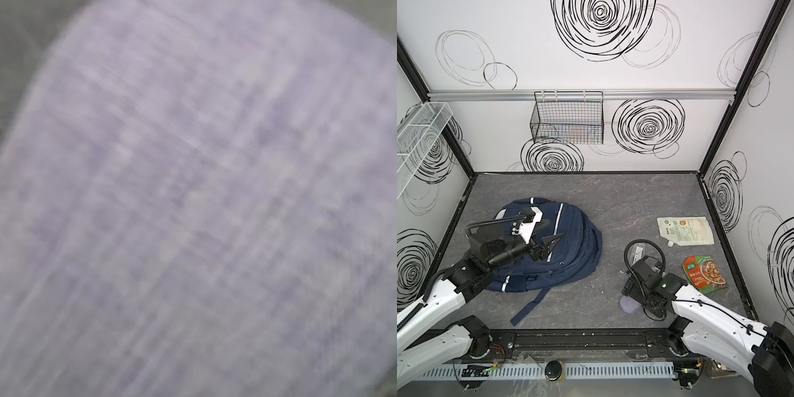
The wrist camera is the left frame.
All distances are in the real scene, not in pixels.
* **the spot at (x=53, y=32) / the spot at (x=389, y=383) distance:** 9.4 cm
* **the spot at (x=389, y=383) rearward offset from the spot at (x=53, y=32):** 2.8 cm
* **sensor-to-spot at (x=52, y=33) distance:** 8.3 cm
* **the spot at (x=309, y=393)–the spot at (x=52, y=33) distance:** 6.8 cm
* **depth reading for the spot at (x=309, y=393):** 6.7 cm
